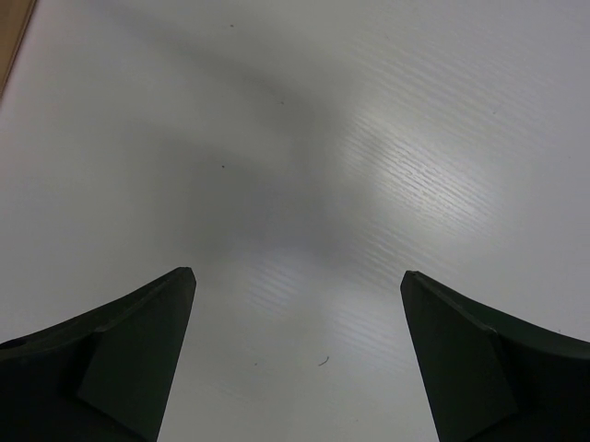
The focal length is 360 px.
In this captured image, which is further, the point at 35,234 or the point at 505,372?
the point at 35,234

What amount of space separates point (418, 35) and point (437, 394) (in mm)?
185

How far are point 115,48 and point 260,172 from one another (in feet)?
0.366

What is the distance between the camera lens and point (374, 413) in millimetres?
272

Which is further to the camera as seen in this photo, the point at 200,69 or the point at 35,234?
the point at 35,234

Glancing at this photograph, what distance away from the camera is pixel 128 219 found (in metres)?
0.240

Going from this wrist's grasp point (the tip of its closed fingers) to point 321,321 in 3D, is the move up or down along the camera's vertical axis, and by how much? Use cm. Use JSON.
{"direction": "down", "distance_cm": 4.6}

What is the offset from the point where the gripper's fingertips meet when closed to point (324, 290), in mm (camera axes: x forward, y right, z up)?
(98, 18, -23)

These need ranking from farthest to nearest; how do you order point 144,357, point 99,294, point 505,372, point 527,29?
point 99,294 → point 527,29 → point 144,357 → point 505,372

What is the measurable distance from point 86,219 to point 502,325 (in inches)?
9.83

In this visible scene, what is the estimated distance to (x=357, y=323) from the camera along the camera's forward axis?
0.827ft

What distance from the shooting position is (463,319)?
9.1 centimetres

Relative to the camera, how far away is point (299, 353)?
0.856ft

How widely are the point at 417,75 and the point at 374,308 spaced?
0.492ft

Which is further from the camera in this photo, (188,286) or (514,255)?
(514,255)

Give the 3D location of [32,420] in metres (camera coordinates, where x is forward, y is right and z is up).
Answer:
(0.062, -0.046, -0.034)

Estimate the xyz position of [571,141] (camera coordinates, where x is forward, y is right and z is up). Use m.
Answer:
(0.212, 0.159, 0.050)

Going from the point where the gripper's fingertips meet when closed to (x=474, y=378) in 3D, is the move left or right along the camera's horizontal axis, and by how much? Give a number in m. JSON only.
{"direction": "right", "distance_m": 0.044}

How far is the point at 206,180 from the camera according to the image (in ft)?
0.757

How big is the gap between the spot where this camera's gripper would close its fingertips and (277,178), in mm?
95

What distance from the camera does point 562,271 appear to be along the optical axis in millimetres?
234

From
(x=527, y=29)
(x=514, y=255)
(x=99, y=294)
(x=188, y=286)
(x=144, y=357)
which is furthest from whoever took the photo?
(x=99, y=294)

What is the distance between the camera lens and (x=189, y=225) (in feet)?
0.784

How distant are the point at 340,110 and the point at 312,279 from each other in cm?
11.0

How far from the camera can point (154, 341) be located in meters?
0.108

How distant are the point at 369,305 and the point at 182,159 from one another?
0.156 m

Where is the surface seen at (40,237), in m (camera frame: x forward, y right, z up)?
(0.247, -0.180, -0.008)
